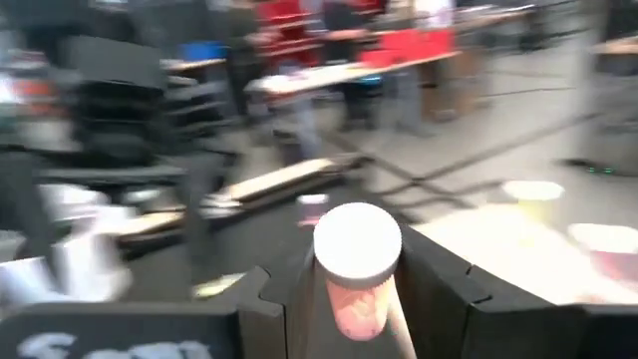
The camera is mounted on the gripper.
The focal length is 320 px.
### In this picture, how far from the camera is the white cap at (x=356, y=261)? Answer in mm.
91 millimetres.

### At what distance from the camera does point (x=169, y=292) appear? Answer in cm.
56.0 centimetres.

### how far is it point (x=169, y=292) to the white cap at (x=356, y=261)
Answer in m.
0.569 metres.

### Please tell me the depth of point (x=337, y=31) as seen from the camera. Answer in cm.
367.4 centimetres.

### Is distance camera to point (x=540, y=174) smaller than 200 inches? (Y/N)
Y.

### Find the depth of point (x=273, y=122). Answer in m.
4.023 metres.

